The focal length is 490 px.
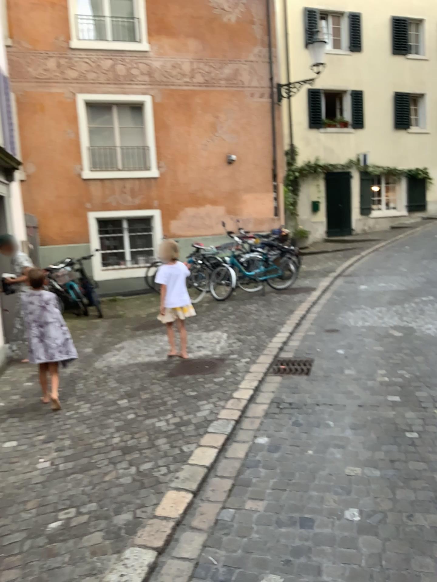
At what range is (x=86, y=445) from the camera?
338cm

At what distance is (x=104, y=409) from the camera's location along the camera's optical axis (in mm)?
4055

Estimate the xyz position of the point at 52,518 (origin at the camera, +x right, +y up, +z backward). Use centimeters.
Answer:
(-87, -119, -255)

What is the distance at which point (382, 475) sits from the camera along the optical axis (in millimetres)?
2711

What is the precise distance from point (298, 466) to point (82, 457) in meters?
1.41

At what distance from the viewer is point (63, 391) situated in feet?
15.4

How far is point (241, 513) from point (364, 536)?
598mm

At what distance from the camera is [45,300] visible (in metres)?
4.30

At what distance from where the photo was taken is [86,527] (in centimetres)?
242

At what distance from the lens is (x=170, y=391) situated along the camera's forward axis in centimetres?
427

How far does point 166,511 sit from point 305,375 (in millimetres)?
2196

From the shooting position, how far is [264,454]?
304 cm

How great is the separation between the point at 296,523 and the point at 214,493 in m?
0.50

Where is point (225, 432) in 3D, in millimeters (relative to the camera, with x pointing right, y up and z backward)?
(41, -981, -3361)

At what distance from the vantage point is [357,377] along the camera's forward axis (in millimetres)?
4203

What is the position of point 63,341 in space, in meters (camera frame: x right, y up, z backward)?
(-1.41, -0.47, -4.43)
